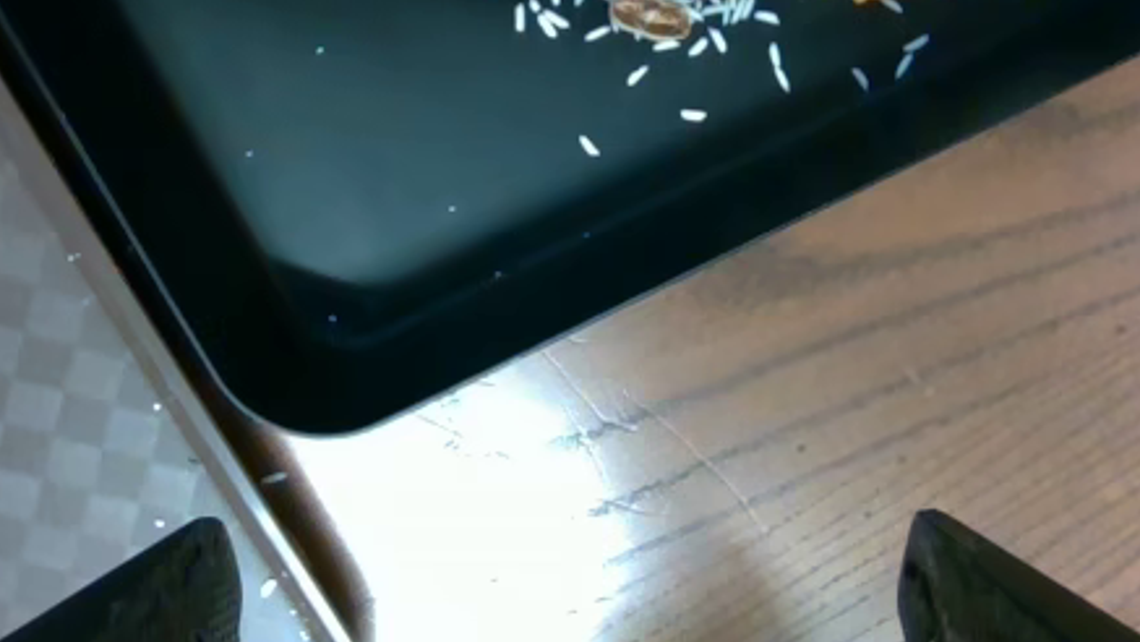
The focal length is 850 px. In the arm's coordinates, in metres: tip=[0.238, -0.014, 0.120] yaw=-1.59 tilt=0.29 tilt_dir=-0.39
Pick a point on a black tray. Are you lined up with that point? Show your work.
Black tray: at (366, 223)
Spot straight below the gripper: (508, 367)
Offset right in the picture ~ -0.034 m
Offset up in the picture ~ 0.029 m
Picture right, in the arm's axes = (cos(yaw), sin(yaw)) = (cos(-1.59), sin(-1.59)) = (-0.019, -1.000)
Picture up, in the arm's axes = (-sin(yaw), cos(yaw)) = (1.000, -0.019)
Move = offset right * picture right + offset up * picture up = -0.034 * (-0.019, -1.000) + 0.029 * (1.000, -0.019) = (0.030, 0.033) m
Goal = tip + move = (0.238, -0.014) + (0.030, 0.033) = (0.268, 0.019) m
Length of the move = sqrt(0.030**2 + 0.033**2) = 0.045 m
Lined up (within 0.02 m)? 0.045 >= 0.02, so no
